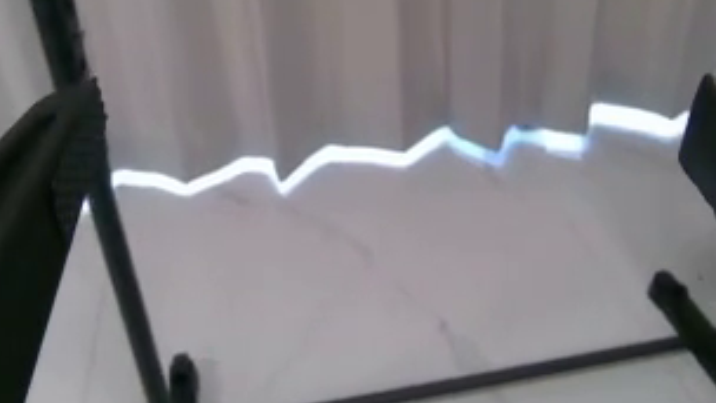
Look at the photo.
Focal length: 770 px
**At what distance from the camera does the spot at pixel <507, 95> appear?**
154cm

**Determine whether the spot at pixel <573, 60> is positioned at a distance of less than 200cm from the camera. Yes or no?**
yes

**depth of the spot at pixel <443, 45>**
148cm

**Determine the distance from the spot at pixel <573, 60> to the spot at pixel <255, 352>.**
84cm

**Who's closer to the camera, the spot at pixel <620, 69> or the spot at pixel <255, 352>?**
the spot at pixel <255, 352>

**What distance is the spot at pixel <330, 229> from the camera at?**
139cm

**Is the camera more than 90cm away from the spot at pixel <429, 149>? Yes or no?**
yes

